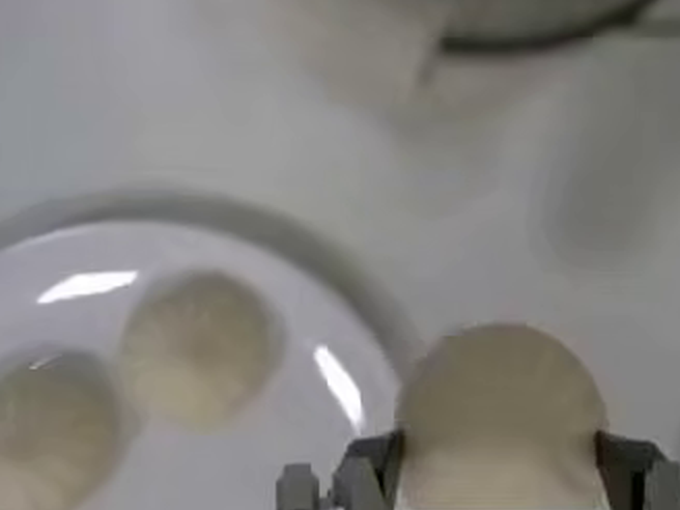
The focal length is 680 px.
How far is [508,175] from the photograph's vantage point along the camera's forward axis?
452mm

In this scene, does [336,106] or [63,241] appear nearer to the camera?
[63,241]

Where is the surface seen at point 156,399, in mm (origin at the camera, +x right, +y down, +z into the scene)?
(-102, 83, 410)

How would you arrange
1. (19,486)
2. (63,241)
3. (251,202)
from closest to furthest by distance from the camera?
(19,486) < (63,241) < (251,202)

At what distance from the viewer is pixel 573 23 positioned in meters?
0.307

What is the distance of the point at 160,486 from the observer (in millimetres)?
413

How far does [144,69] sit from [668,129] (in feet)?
1.160

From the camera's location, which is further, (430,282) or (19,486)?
(430,282)

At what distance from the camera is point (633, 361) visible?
0.447 metres

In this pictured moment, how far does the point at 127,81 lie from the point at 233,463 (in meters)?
0.235

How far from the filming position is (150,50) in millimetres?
440

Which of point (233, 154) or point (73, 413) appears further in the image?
point (233, 154)

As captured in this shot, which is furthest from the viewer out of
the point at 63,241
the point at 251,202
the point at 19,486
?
the point at 251,202

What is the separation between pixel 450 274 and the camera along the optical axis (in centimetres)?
44.2

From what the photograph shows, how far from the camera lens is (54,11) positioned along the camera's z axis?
438 millimetres

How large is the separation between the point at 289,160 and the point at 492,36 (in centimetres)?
17.4

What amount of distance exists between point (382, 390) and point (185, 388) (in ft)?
0.371

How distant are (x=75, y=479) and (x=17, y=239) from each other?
0.140 meters

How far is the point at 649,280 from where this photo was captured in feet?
1.488

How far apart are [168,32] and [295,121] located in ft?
0.295

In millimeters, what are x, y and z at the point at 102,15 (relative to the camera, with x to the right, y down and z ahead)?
(-137, -141, 440)

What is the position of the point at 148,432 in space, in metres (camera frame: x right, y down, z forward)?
(-0.109, 0.103, 0.415)

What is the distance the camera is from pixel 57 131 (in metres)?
0.431
